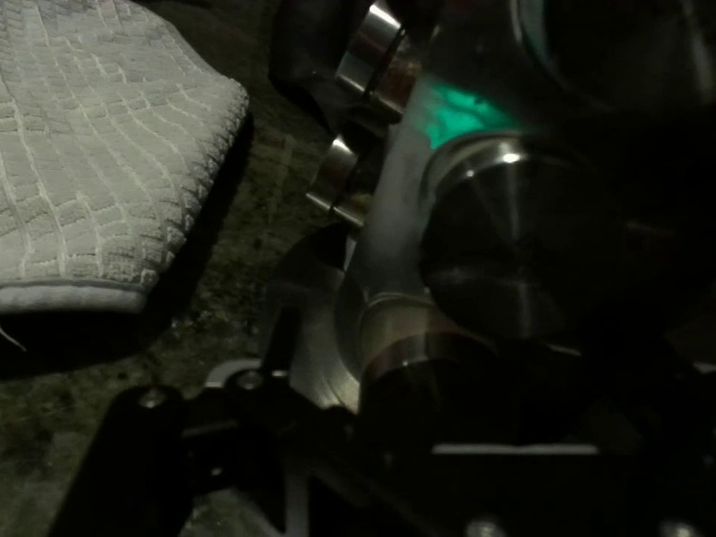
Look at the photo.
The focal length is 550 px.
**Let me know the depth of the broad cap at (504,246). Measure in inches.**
About 4.8 in

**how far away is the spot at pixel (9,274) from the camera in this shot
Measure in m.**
About 0.194 m

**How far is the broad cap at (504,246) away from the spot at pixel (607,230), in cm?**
About 2.2 cm

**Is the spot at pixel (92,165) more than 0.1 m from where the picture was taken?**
Yes

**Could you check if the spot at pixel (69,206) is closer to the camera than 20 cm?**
No

